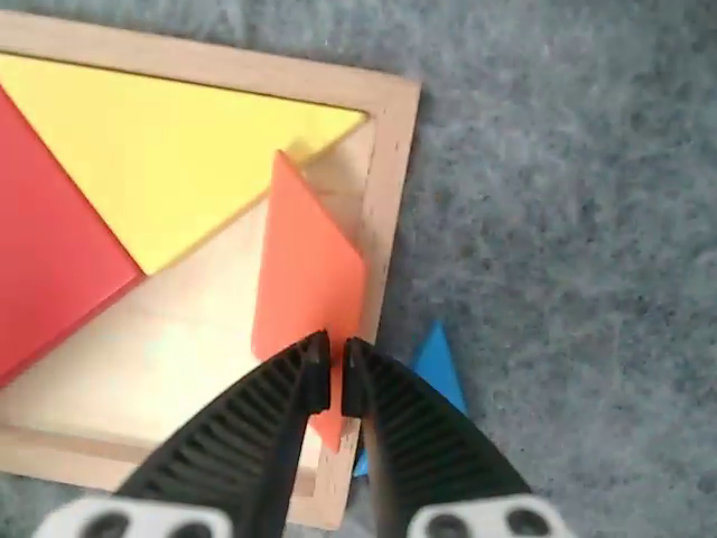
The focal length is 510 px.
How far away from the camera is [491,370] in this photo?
0.14 m

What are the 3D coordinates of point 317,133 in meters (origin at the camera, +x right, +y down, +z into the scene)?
(-0.009, -0.032, 0.125)

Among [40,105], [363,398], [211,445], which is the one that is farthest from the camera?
[40,105]

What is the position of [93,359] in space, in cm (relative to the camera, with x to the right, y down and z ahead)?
(-7.4, 2.7, 14.6)

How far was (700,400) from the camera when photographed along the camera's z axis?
134 mm

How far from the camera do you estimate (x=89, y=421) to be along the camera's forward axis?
0.15m

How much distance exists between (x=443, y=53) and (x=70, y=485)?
162mm

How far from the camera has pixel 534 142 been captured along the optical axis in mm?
128

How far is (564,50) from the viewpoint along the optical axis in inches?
4.91

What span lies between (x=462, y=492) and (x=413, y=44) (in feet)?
0.34

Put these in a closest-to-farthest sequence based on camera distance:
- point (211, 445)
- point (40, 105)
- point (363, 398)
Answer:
point (211, 445)
point (363, 398)
point (40, 105)

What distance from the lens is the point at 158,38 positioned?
0.13 metres

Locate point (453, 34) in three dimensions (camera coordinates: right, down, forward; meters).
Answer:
(0.025, -0.057, 0.127)

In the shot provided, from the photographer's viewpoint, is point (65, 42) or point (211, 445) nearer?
point (211, 445)

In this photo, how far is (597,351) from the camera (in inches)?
5.27

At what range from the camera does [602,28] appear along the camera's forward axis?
0.405 ft

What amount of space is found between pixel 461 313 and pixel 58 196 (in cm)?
10.9

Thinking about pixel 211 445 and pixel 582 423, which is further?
pixel 582 423

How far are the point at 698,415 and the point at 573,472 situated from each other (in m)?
0.04

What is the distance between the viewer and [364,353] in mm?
115

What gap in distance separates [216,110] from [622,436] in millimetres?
135

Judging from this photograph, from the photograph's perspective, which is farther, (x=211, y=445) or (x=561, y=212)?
(x=561, y=212)

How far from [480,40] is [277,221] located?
6.7 centimetres
